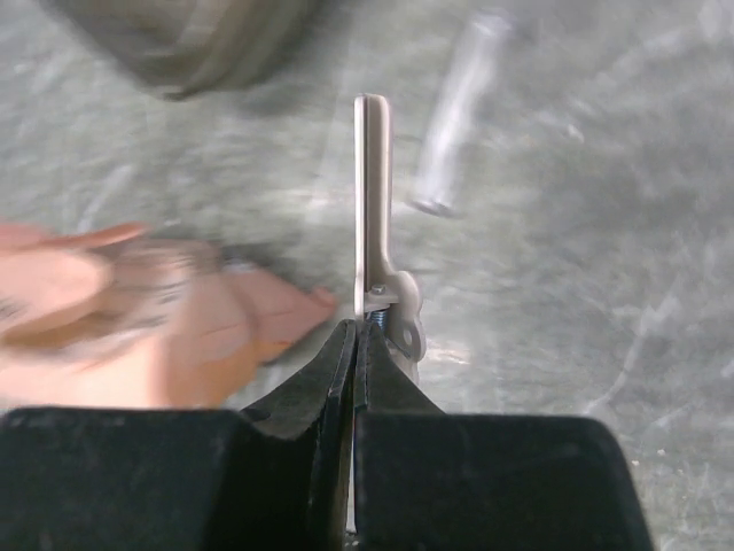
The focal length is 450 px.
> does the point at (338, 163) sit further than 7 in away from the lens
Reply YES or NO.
YES
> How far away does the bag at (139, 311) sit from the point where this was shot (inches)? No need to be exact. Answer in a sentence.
The z-distance from the camera to the bag at (139, 311) is 11 in.
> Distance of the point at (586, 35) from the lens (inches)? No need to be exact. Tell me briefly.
The depth at the point at (586, 35) is 10 in.
